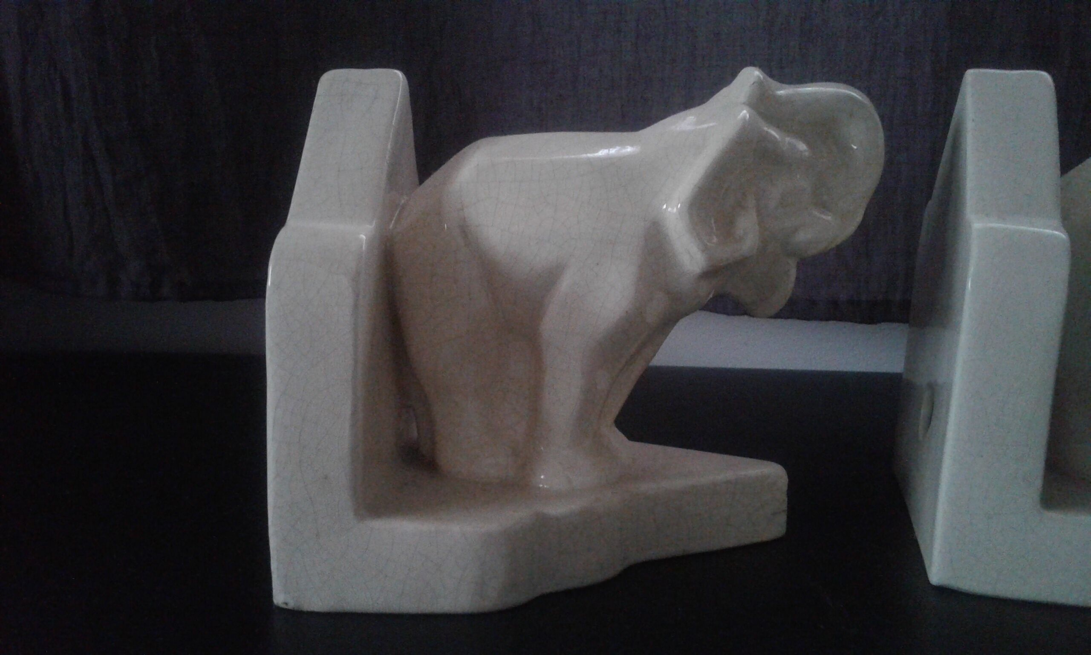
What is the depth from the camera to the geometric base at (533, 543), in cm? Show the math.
Opposite edges: (399, 72), (399, 612)
True size across the line of sight ≈ 18.9 cm
Apparent size = 612 - 72 = 540 px
Focal length ≈ 910 px
Distance from the camera = focal length × true size / apparent size = 910 × 18.9 / 540 = 31.9 cm
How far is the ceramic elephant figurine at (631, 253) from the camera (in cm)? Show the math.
Opposite edges: (394, 222), (861, 219)
True size across the line of sight ≈ 16.1 cm
Apparent size = √((861 - 394)² + (222 - 219)²) = 467 px
Distance from the camera = focal length × true size / apparent size = 910 × 16.1 / 467 = 31.4 cm
